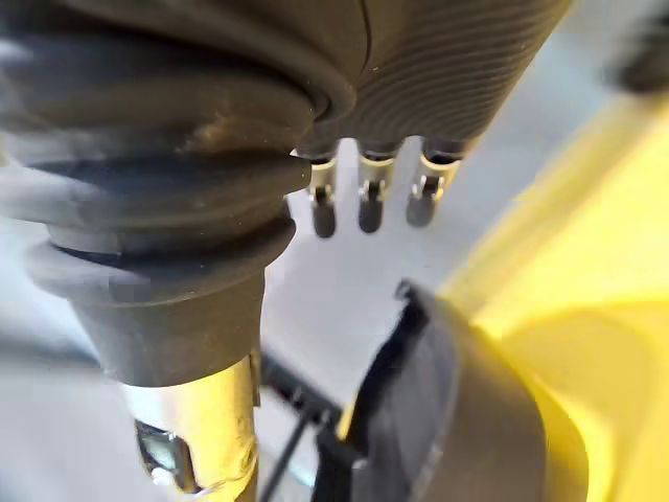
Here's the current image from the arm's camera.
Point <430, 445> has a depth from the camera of 15 centimeters.
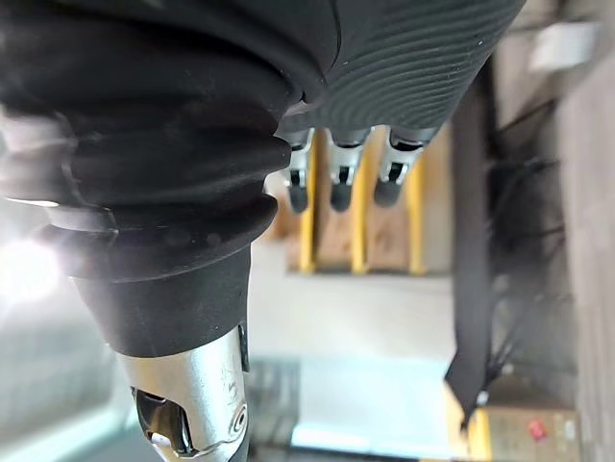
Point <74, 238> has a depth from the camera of 6 centimeters.
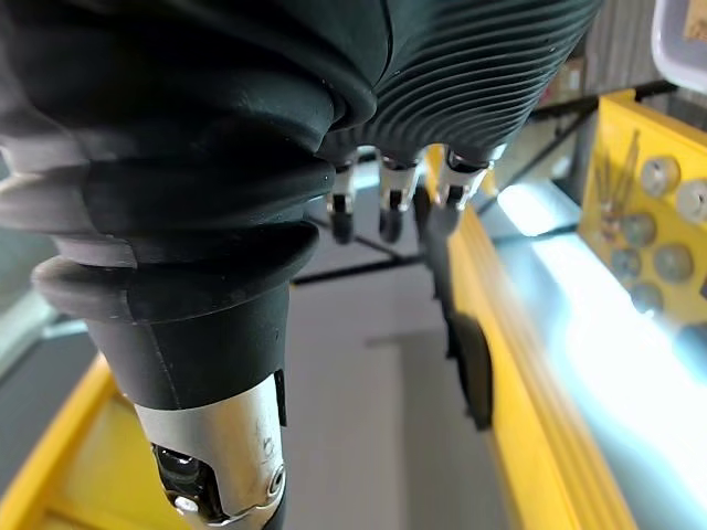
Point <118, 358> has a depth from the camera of 7 centimeters.
